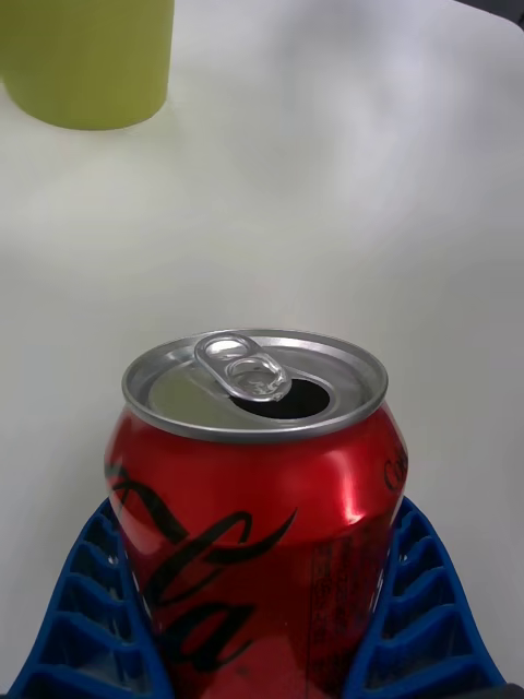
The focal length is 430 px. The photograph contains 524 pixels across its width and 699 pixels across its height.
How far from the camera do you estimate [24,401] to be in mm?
271

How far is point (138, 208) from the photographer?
0.370 metres

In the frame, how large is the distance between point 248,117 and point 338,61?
0.198 meters

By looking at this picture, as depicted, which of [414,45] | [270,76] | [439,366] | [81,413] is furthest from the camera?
[414,45]

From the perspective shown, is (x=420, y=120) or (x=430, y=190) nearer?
(x=430, y=190)

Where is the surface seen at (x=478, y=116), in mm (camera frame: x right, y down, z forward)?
(287, -309, 558)

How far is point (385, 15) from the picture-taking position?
2.141 ft

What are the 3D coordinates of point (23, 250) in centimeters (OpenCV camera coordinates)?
(-18.2, -7.8, 32.7)

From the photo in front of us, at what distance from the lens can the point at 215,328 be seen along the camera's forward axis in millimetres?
324

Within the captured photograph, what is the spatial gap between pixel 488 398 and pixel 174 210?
0.307 meters

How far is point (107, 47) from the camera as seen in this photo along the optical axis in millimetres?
349

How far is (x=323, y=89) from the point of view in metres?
0.521

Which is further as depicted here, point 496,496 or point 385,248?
point 385,248

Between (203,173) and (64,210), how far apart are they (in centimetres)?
13.2

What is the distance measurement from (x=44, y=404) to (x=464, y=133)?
56.0 centimetres

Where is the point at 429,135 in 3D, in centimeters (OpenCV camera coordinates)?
(20.4, -26.0, 51.3)

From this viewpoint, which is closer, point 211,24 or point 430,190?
point 430,190

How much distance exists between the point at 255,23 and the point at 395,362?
51.4 cm

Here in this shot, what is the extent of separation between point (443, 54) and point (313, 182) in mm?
398

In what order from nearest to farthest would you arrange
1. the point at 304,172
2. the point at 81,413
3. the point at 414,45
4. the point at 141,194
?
the point at 81,413, the point at 141,194, the point at 304,172, the point at 414,45

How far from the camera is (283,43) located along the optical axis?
557 mm

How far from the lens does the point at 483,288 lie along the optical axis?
1.320ft

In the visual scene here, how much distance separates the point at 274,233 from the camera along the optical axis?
0.385 metres
